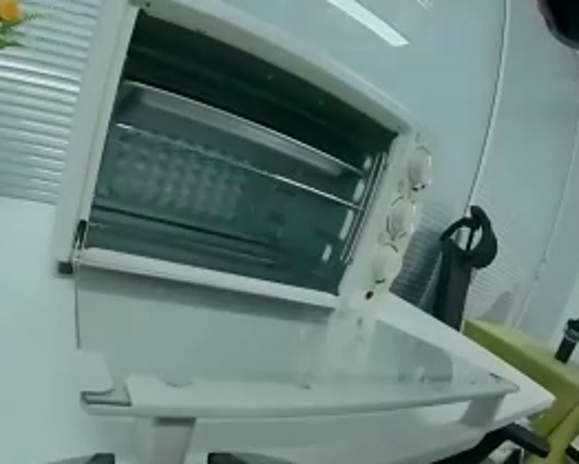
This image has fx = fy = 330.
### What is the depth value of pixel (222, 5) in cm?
about 26.7 cm

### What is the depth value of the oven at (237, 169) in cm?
about 36.6 cm

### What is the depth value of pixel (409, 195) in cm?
about 44.9 cm

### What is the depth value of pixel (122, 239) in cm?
about 28.9 cm

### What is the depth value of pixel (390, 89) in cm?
about 97.0 cm

